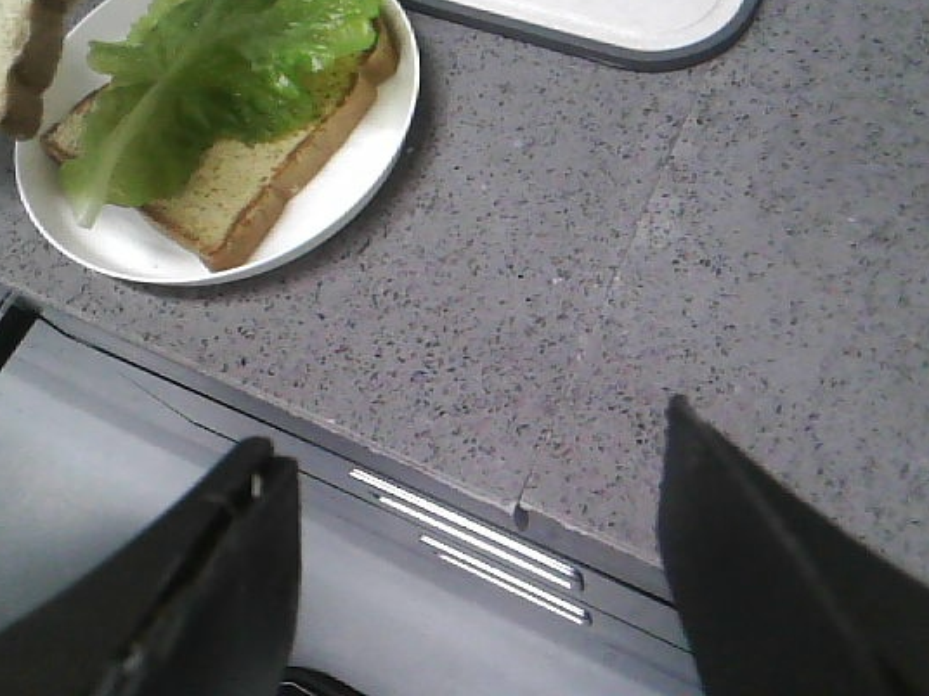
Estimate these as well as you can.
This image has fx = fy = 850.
Question: is the white plate at pixel column 125, row 246 on the right of the claw? Return a boolean.
Answer: false

Question: From the camera's perspective, does the hand sit right or left of the lettuce?
Answer: right

Question: Which way, up or down in the image, would the lettuce have to slide to end up at the white plate at pixel column 125, row 246?
Answer: down

